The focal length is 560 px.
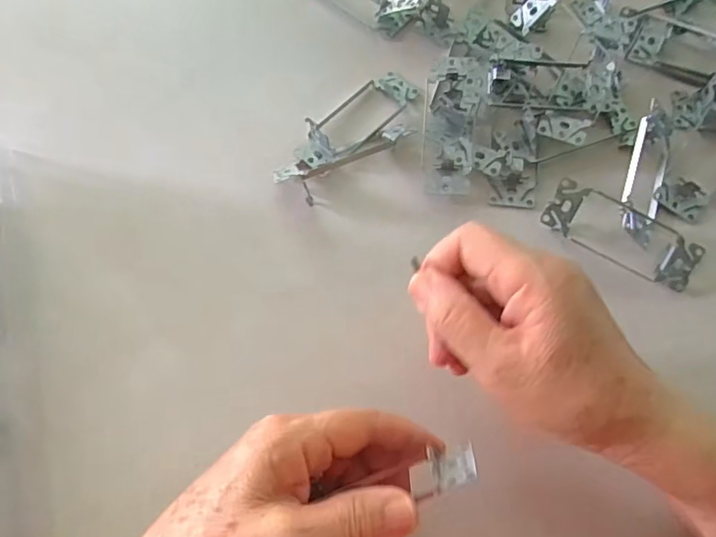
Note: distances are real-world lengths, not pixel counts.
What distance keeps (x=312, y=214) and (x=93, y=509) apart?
22.9 cm

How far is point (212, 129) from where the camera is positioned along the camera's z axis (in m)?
0.416

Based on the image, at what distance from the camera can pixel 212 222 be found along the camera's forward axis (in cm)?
39.5

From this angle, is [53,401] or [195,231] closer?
[53,401]

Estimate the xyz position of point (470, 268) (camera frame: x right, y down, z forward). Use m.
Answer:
(0.057, 0.000, 0.280)

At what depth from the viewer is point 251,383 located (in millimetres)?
353

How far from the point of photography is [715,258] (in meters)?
0.387

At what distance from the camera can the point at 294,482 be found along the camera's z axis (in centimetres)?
25.5

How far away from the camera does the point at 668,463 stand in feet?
0.819

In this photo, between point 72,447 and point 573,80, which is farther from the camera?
point 573,80

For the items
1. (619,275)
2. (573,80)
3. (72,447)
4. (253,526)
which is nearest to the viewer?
(253,526)

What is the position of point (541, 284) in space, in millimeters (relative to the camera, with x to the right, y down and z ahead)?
(85, 7, 256)

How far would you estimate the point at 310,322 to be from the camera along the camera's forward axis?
36.7cm

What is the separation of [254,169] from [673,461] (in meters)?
0.312

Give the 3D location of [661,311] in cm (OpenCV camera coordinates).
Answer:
(20.2, 2.8, 36.9)

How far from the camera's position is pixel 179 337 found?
1.195 ft

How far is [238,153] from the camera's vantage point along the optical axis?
0.410 meters

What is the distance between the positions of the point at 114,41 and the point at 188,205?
16.1 centimetres

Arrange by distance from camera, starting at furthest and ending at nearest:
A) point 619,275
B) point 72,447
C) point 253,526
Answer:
point 619,275 → point 72,447 → point 253,526

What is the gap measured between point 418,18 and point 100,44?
25.5cm

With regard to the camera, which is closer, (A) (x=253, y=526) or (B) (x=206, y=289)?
(A) (x=253, y=526)

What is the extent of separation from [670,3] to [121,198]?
1.484 feet

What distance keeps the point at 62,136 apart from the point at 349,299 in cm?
25.0
